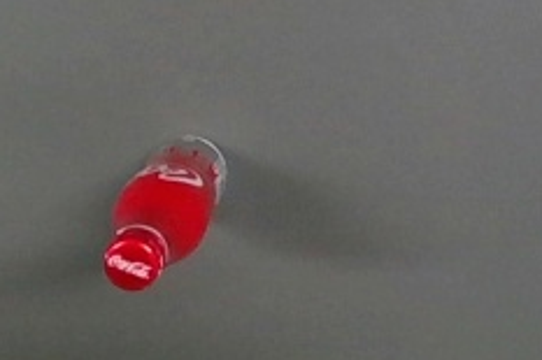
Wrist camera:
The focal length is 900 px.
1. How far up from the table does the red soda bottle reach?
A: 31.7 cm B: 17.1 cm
B: 17.1 cm
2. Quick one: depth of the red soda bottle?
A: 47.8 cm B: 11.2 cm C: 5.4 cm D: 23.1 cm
A: 47.8 cm
